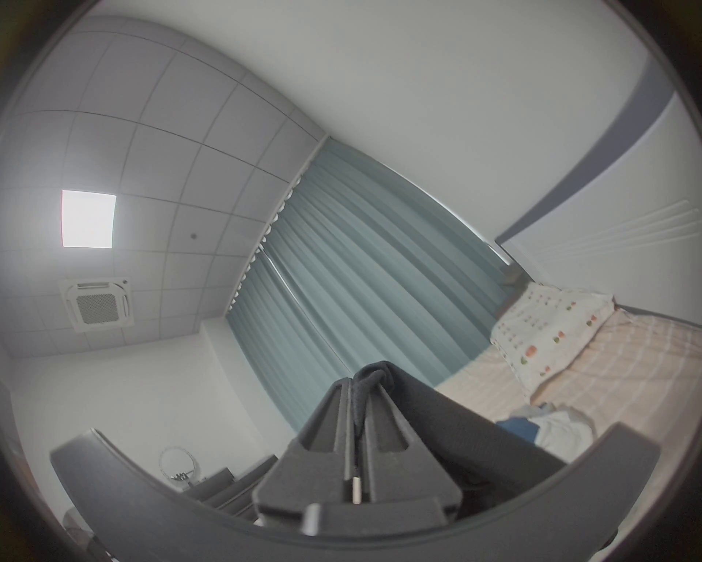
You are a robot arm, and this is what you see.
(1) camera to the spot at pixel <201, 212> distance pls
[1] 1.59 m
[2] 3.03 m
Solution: [1]
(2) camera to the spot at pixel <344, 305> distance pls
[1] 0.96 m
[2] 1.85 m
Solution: [2]
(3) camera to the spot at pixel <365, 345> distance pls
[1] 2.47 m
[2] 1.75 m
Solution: [2]
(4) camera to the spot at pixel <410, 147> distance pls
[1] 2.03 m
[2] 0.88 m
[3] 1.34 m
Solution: [2]
